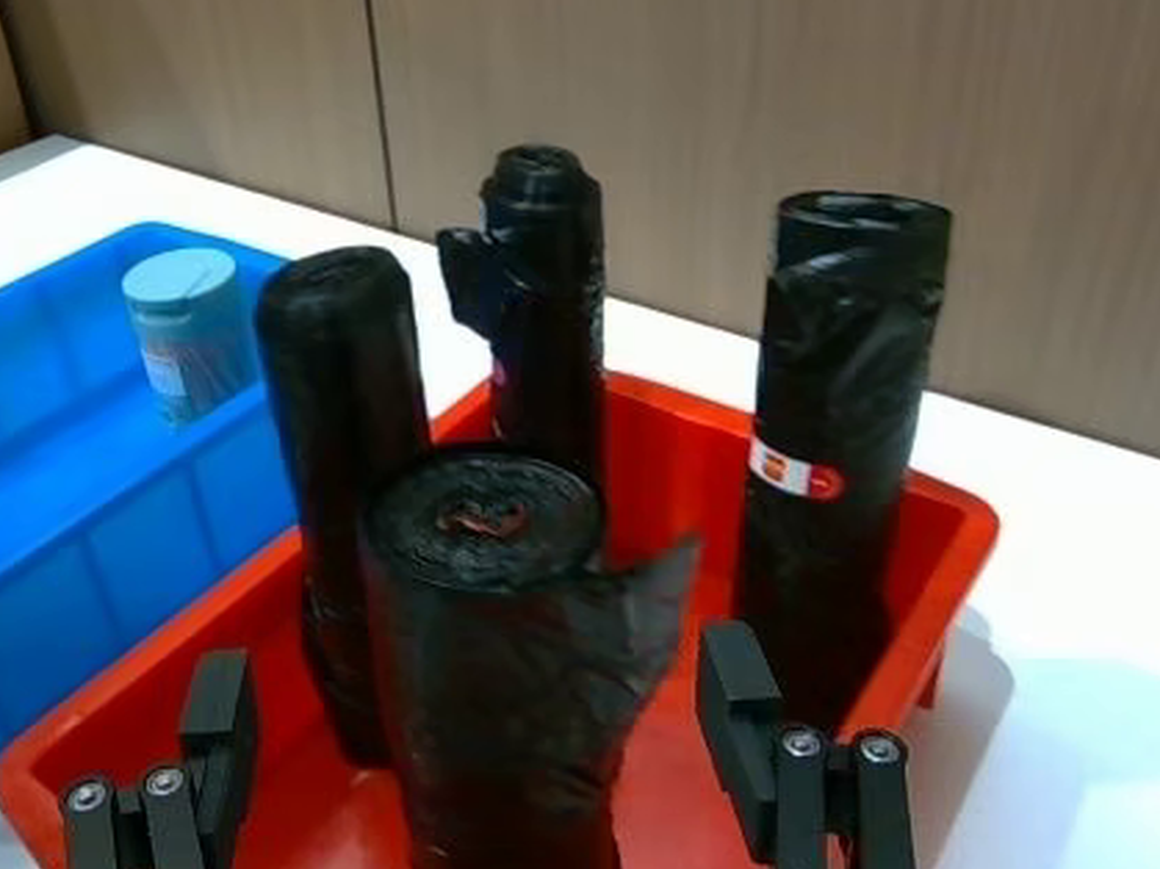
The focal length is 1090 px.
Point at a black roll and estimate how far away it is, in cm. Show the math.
Pixel: (521, 272)
Opposite edges: (452, 312), (602, 312)
Size in pixels = 602 - 452 = 150 px
Physical size ≈ 4.8 cm
Depth = focal length × physical size / size in pixels = 1090 × 4.8 / 150 = 34.9 cm
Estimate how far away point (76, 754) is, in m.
0.280
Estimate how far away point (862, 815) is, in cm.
12.9
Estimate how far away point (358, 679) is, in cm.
31.8
